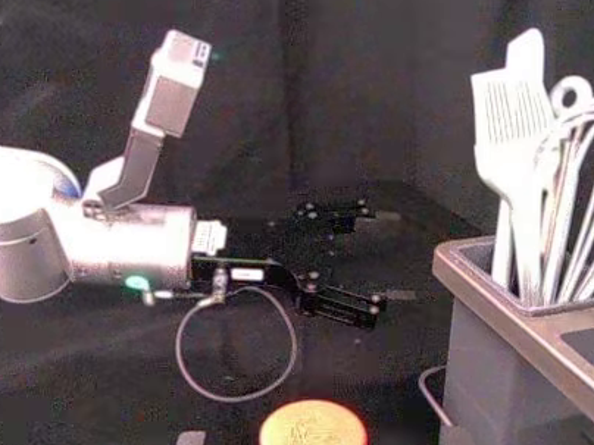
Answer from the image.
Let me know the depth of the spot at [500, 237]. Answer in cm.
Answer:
27.5
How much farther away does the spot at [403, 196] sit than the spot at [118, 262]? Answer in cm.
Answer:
47.1
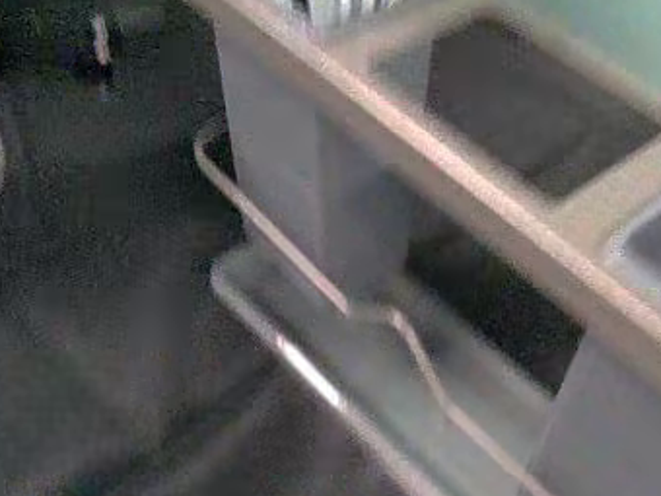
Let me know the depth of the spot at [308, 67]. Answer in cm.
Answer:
20.2
